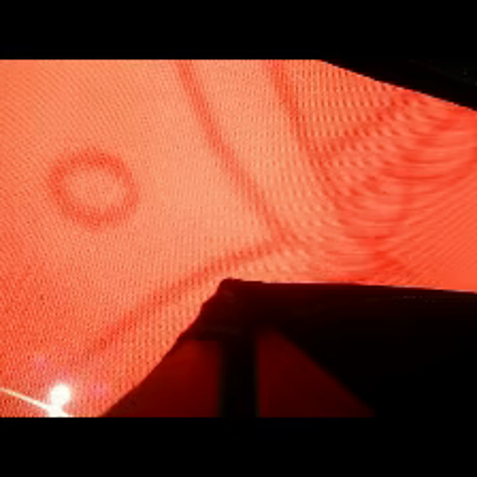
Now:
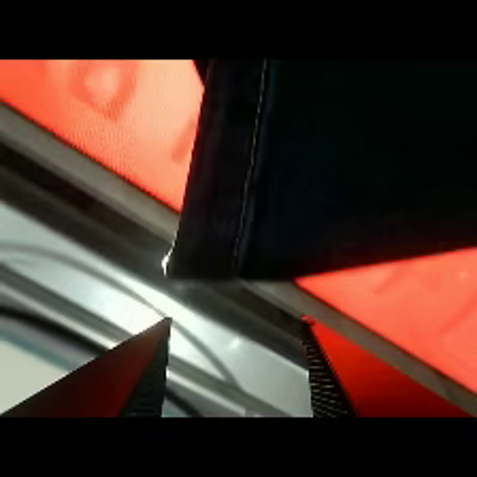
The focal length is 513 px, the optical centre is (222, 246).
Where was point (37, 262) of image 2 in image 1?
out of view
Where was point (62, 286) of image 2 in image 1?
out of view
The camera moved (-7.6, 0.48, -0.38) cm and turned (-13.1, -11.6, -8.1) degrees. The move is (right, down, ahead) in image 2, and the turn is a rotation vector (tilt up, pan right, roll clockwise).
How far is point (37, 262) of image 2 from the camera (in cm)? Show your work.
Same point in image 1: out of view, so can't triangulate
Estimated depth ≈ 23.0 cm
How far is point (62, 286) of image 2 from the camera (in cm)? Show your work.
Same point in image 1: out of view, so can't triangulate
Estimated depth ≈ 23.5 cm
